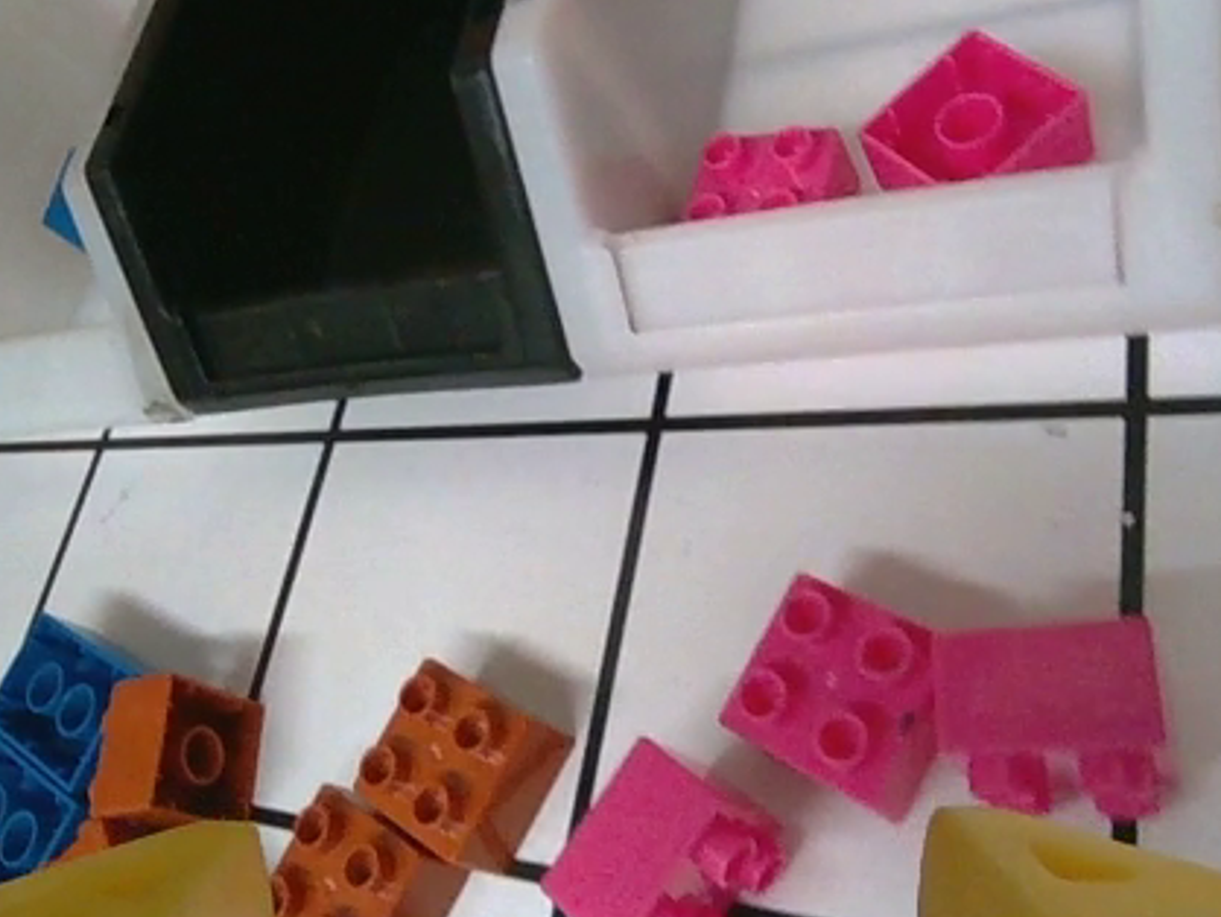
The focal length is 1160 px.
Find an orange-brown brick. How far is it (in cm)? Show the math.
Location: (462, 769)
Edges: (385, 730), (536, 814)
Size in pixels = sqrt((536 - 385)^2 + (814 - 730)^2) = 173 px
Physical size ≈ 3.6 cm
Distance from the camera = focal length * physical size / size in pixels = 1160 * 3.6 / 173 = 24.1 cm
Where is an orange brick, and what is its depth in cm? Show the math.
Location: (176, 763)
Edges: (107, 741), (256, 768)
Size in pixels = sqrt((256 - 107)^2 + (768 - 741)^2) = 151 px
Physical size ≈ 3.6 cm
Distance from the camera = focal length * physical size / size in pixels = 1160 * 3.6 / 151 = 27.7 cm
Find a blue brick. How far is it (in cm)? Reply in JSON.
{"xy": [48, 705], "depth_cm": 29.5}
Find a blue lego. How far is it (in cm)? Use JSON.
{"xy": [10, 822], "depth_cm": 28.4}
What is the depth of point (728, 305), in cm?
22.2
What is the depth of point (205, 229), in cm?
30.1
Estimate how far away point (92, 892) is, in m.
0.08
